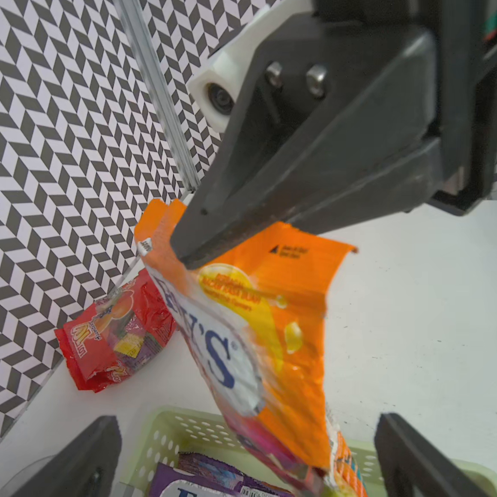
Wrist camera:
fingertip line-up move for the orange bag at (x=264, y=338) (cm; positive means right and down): [0.8, -3.6]
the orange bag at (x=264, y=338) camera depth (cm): 7.6
